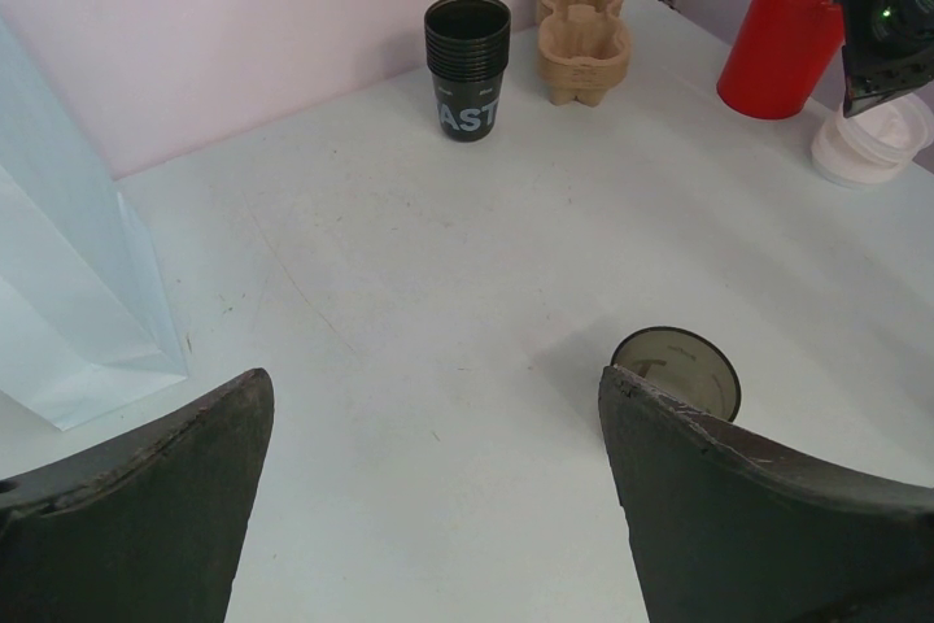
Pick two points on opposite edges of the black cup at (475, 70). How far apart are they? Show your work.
True span ≈ 7.7 cm
Edge pixels: (431, 70), (503, 70)
Span in pixels = 503 - 431 = 72 px
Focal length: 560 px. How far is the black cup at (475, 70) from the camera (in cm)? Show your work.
Distance = focal length * true span / span in pixels = 560 * 7.7 / 72 = 59.9 cm
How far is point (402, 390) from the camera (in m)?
0.489
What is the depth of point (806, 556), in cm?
6.5
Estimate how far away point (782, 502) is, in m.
0.069
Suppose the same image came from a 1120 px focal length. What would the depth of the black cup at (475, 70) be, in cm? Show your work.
Distance = focal length * true span / span in pixels = 1120 * 7.7 / 72 = 119.8 cm
